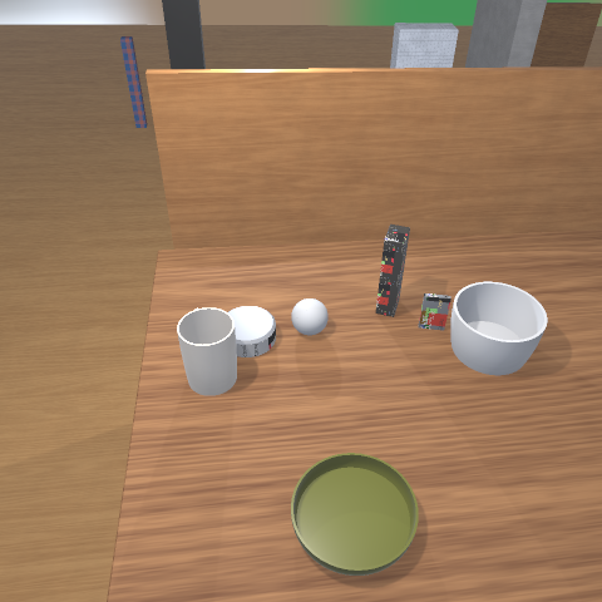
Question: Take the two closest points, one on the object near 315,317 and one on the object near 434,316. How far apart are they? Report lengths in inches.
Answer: 6

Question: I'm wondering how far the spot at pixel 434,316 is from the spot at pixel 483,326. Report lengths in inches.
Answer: 3

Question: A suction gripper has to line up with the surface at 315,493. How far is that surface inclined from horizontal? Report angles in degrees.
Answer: 0

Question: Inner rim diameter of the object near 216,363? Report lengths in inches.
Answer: 3

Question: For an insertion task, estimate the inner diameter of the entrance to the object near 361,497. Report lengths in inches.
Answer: 5

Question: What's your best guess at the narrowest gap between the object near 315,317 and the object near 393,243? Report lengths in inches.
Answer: 3

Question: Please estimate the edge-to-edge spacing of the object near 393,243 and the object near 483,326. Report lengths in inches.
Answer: 3

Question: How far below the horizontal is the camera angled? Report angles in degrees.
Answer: 40

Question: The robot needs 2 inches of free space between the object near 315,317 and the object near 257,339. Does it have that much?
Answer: No

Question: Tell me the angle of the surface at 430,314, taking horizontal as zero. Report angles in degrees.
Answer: 90

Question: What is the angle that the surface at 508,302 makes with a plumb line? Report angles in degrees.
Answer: 5

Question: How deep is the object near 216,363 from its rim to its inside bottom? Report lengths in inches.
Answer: 4

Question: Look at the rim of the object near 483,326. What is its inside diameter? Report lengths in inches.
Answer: 5

